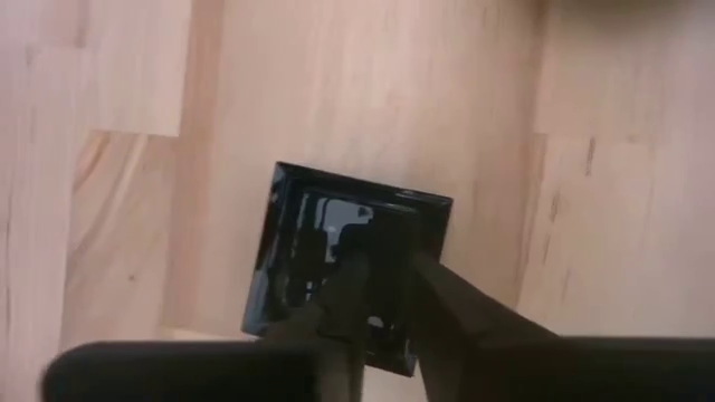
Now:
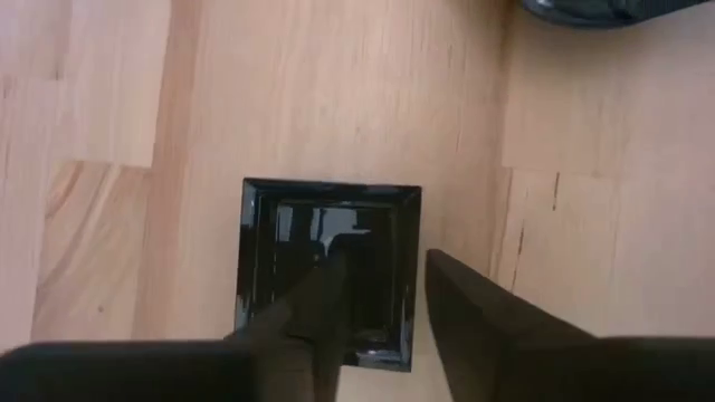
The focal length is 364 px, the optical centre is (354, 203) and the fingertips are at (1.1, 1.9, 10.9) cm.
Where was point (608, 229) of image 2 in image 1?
[643, 196]
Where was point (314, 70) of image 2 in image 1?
[344, 35]
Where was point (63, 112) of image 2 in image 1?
[87, 81]
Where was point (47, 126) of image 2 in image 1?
[72, 96]
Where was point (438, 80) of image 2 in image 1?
[472, 44]
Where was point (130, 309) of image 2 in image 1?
[160, 279]
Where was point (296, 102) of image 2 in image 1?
[326, 69]
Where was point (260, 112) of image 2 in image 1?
[290, 81]
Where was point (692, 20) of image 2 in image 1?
out of view
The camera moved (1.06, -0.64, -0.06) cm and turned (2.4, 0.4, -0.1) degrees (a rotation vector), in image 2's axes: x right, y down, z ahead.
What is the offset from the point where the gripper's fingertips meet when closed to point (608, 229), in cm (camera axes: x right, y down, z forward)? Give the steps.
In image 1: (643, 196)
Lens distortion: small
Corrected for the turn = (643, 196) rotated by (-2.4, -0.4, 0.1) degrees = (639, 212)
Disparity in x = 639 - 608 = 31 px
Pixels from centre = 639 - 354 = 285 px
Depth = (focal length * move right - pixels from centre * move ahead) / disparity = (364 * 1.06 - 285 * (-0.06)) / 31 = (385.84 - (-17.1)) / 31 = 402.94 / 31 = 13.0 cm
Right of the camera = (x - centre x) * depth / focal length = (608 - 354) * 13.0 / 364 = 9.1 cm
Down from the camera = (y - centre y) * depth / focal length = (229 - 203) * 13.0 / 364 = 0.9 cm
Offset = (right, down, depth) - fingertips = (9.1, 0.9, 13.0) - (1.1, 1.9, 10.9) = (8.0, -1.0, 2.1) cm
Is that point where the fingertips would close? no
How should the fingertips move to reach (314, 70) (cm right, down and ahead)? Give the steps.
In image 1: (344, 35)
Lens distortion: small
Corrected for the turn = (344, 35) rotated by (-2.4, -0.4, 0.1) degrees = (342, 53)
Disparity in x = 342 - 314 = 28 px
Pixels from centre = 342 - 354 = -12 px
Depth = (focal length * move right - pixels from centre * move ahead) / disparity = (364 * 1.06 - (-12) * (-0.06)) / 28 = (385.84 - 0.72) / 28 = 385.12 / 28 = 13.8 cm
Right of the camera = (x - centre x) * depth / focal length = (314 - 354) * 13.8 / 364 = -1.5 cm
Down from the camera = (y - centre y) * depth / focal length = (70 - 203) * 13.8 / 364 = -5.0 cm
Offset = (right, down, depth) - fingertips = (-1.5, -5.0, 13.8) - (1.1, 1.9, 10.9) = (-2.6, -6.9, 2.9) cm
Is that point where the fingertips would close? no
